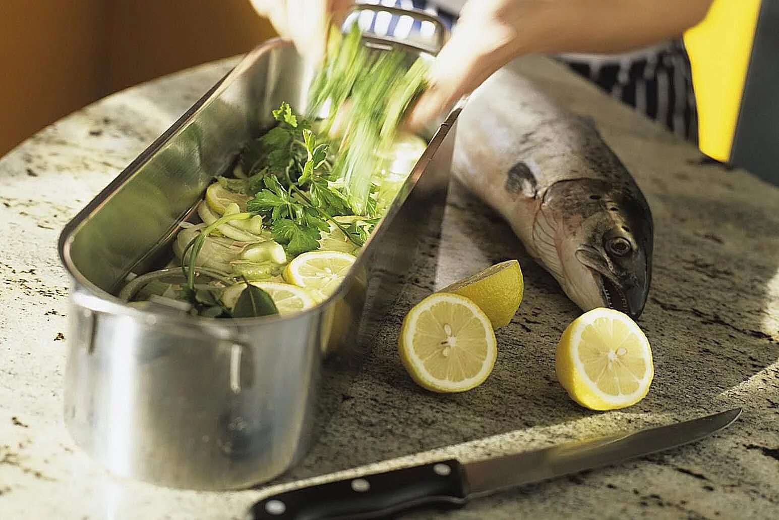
Q1. farther from camera: the stainless steel fish kettle or the lemon slice located at column 604, row 360?
A1. lemon slice

Q2. what is distance of the point at column 95, row 117 to the camera
Measure in mm. No need to be exact. Leave out the unit.
A2. 1257

Q3. What's the depth of the point at column 24, row 365 in this frame? Measure in mm. No need to be exact. Leave out the unit.
A3. 936

Q4. I want to know how far the point at column 489, row 0 is from the camera. Measure in mm. No need to be exact. Leave out the unit.
A4. 1086

